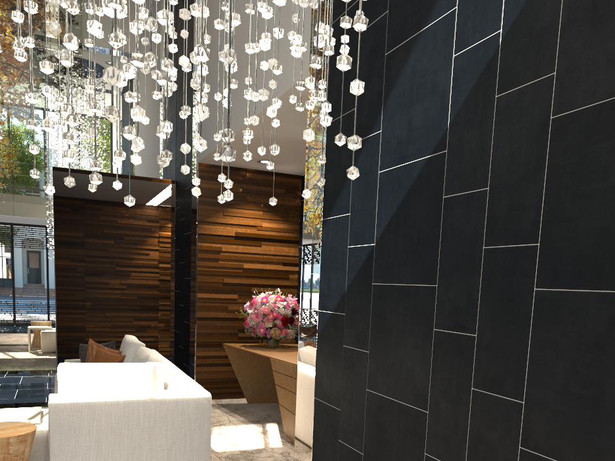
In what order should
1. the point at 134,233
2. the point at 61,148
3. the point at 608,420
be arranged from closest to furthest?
the point at 608,420, the point at 61,148, the point at 134,233

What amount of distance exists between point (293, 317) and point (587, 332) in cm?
479

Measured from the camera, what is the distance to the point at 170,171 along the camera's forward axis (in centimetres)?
811

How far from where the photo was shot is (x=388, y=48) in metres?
3.03

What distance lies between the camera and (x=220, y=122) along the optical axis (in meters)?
6.00

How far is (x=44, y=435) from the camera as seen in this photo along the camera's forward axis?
11.7 feet

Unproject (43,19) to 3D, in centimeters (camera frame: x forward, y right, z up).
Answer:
(680, -283, 220)

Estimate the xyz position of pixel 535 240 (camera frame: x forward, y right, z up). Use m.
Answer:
(1.97, 0.78, -0.04)

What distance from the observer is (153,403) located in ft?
11.9

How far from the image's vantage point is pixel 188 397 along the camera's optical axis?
12.2 ft

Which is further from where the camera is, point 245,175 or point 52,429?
point 245,175

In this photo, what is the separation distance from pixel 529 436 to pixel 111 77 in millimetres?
1690

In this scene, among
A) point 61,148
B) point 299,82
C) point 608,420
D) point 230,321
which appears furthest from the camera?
point 61,148

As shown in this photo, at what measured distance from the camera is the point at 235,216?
700 centimetres

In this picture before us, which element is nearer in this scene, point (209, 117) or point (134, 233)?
point (209, 117)

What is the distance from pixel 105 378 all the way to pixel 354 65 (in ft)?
8.15

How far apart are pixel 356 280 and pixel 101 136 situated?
18.7 ft

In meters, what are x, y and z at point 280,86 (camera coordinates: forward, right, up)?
(4.43, -0.19, 1.00)

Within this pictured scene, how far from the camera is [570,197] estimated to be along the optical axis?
1859 millimetres

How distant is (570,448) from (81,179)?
7944 millimetres

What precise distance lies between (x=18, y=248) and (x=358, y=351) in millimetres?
5789

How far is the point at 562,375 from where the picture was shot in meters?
1.77

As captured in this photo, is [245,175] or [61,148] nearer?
[245,175]
